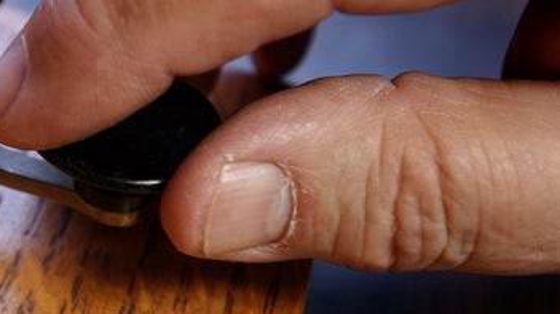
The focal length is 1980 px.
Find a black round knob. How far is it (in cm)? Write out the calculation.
Pixel: (138, 150)
Edges: (75, 188), (212, 105)
Size in the image = sqrt((212 - 75)**2 + (188 - 105)**2) = 160 px
Physical size ~ 1.9 cm
Distance = focal length * physical size / size in the image = 1980 * 1.9 / 160 = 23.5 cm
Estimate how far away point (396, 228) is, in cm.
23.4
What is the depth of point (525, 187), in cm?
22.8
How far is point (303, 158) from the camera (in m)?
0.23
